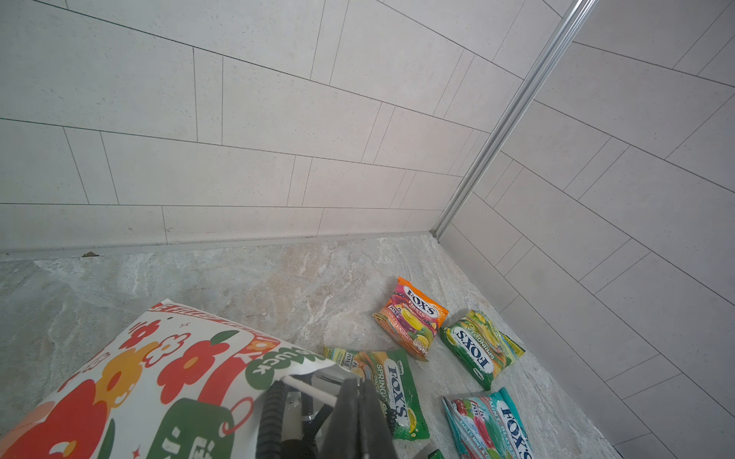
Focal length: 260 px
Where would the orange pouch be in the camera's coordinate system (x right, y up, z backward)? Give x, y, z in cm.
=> (12.3, -14.8, -55.9)
